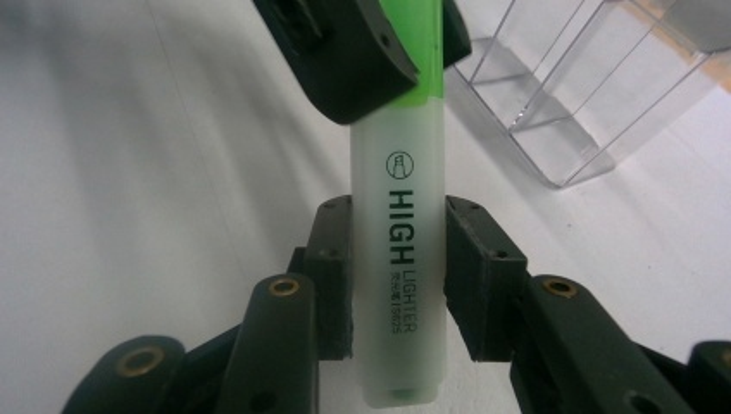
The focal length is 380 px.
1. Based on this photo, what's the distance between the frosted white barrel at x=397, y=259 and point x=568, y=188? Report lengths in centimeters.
16.3 cm
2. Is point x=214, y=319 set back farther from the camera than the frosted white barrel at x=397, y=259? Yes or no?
yes
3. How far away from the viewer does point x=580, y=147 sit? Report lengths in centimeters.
22.3 cm
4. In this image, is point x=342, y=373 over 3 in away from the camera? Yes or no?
yes
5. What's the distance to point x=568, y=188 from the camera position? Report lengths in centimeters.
20.6 cm
